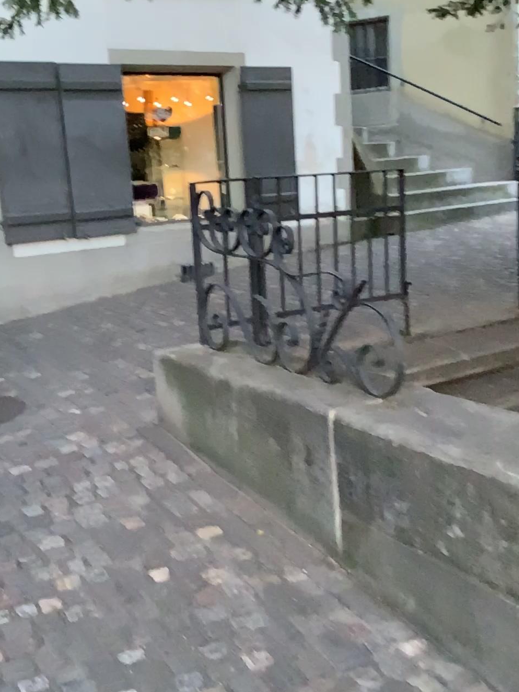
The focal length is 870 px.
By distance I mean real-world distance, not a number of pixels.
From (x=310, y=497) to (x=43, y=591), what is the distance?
98 centimetres

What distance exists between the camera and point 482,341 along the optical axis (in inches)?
200

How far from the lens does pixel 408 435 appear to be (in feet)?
8.71

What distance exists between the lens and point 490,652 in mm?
2380

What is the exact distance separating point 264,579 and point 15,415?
217 centimetres

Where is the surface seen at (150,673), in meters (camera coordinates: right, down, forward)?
(-0.31, 0.92, 2.46)

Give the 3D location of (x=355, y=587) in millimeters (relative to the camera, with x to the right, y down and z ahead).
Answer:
(314, 797, 2919)

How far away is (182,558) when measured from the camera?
3096 millimetres

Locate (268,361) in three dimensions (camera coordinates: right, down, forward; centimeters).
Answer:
(4, 7, 381)

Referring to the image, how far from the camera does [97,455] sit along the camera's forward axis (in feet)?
13.3

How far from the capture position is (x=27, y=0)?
2.74 m

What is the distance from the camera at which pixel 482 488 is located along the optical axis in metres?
2.33

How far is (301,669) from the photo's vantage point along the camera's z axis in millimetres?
2480

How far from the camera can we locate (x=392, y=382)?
3.28 metres
